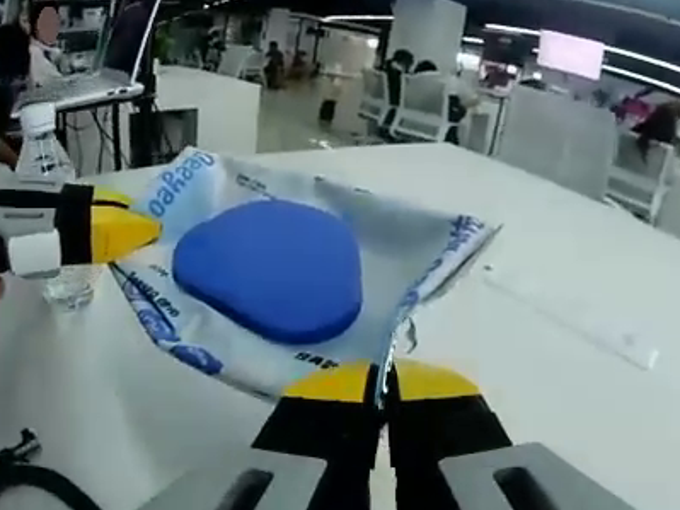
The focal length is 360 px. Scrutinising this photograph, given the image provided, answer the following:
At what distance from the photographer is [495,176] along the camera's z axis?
798 mm

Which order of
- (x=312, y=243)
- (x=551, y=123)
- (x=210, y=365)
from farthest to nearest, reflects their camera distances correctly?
(x=551, y=123), (x=312, y=243), (x=210, y=365)

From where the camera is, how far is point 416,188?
2.139 feet

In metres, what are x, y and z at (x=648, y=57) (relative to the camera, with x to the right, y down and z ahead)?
(4.176, -2.529, 2.992)

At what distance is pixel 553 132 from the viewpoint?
1.116 meters

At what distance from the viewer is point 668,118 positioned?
4.907 ft

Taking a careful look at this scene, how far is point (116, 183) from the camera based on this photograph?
50.6 centimetres

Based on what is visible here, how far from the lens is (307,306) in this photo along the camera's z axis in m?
0.150

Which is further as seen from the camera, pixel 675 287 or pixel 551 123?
pixel 551 123

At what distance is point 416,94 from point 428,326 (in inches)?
112.40

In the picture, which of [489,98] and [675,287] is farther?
[489,98]

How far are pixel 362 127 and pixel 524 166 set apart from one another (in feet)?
10.689

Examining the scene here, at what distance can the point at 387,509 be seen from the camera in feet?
0.569

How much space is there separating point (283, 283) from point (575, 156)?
4.405ft

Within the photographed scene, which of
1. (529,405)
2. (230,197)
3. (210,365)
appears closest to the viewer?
(210,365)

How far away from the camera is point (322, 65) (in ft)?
15.843

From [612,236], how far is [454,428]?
0.703 metres

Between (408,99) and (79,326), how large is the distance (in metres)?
3.034

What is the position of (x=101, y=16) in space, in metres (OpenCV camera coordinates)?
(-3.121, -2.769, 3.038)

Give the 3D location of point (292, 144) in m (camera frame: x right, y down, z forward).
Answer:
(-0.520, -1.164, 3.702)

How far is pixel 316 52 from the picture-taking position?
476.1 centimetres

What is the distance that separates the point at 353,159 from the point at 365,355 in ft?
2.256

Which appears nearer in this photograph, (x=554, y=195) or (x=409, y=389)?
(x=409, y=389)
